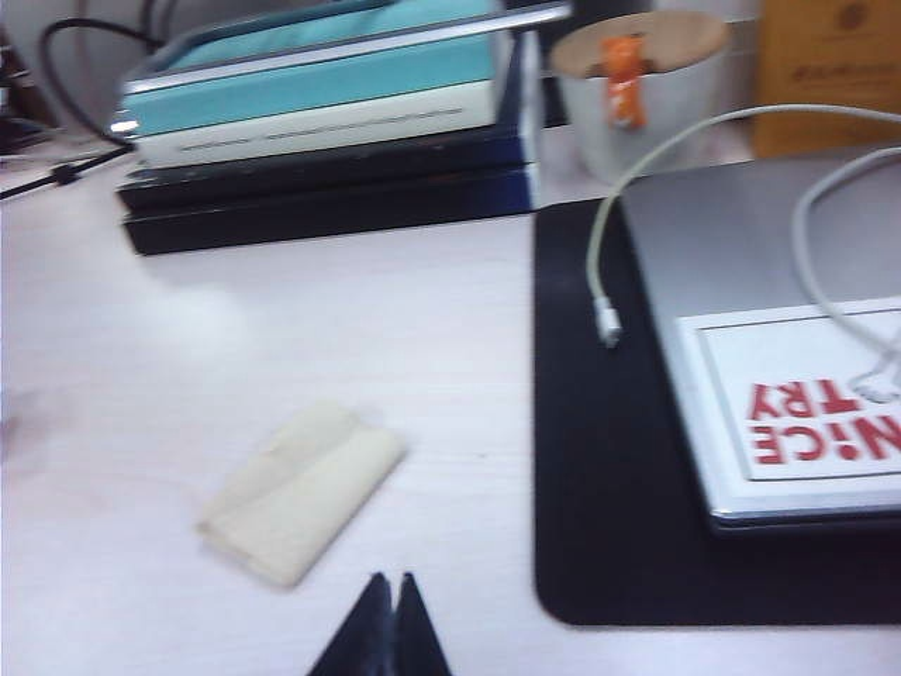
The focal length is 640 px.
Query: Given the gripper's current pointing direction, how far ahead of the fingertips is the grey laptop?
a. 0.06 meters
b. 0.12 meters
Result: b. 0.12 meters
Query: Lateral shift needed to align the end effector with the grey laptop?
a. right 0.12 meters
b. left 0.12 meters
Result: a. right 0.12 meters
